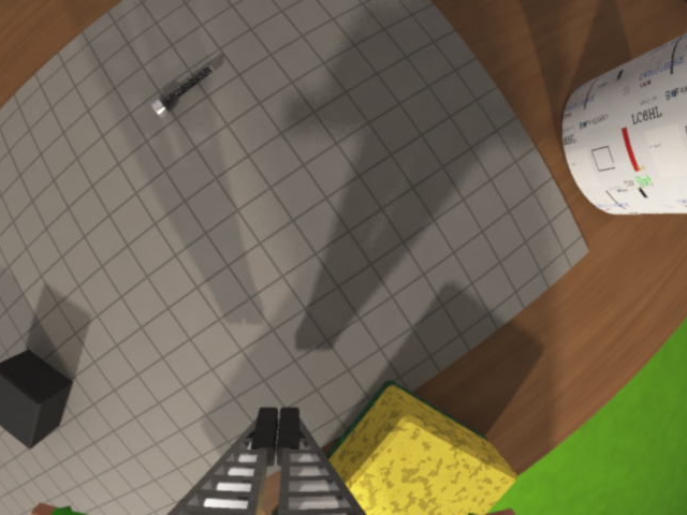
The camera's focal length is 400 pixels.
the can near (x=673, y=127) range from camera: 11 centimetres.
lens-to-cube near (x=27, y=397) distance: 13 centimetres.
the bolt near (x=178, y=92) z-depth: 16 centimetres.
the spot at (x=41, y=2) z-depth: 15 centimetres.
